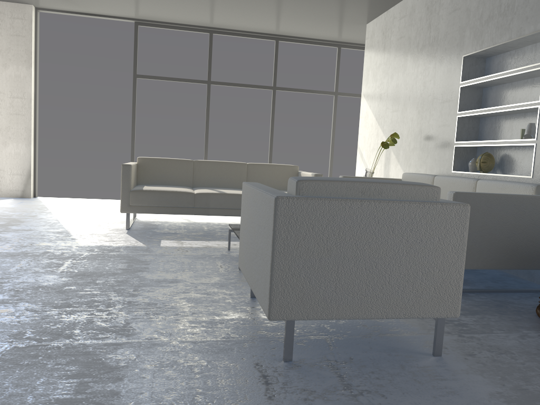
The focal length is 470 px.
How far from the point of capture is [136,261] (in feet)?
9.97

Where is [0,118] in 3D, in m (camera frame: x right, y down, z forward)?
(-3.50, -1.09, 6.07)

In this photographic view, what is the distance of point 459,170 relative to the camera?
4.05 m

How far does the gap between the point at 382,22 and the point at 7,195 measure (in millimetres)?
5272

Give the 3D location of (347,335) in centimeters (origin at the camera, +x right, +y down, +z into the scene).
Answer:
(33, 56, 196)

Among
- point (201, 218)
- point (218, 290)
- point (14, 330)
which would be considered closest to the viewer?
point (14, 330)

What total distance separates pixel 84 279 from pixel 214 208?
6.23 ft

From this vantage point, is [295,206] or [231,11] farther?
[231,11]

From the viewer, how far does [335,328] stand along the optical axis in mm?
2029

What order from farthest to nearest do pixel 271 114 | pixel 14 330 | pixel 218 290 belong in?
pixel 271 114, pixel 218 290, pixel 14 330

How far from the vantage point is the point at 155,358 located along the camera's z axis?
1.64 metres

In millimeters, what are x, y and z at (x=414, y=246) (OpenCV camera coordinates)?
(528, 161, 1707)

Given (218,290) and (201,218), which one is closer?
(218,290)

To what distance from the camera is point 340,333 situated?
78.1 inches

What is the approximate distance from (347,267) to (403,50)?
4009mm

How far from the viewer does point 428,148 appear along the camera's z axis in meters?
4.45

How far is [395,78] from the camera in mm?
5179

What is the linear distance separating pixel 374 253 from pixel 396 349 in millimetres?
443

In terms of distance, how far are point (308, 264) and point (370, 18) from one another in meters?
4.94

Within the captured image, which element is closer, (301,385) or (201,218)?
(301,385)

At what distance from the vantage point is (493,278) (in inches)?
124

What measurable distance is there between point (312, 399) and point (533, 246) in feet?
6.43

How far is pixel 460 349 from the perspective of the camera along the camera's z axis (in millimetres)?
1879
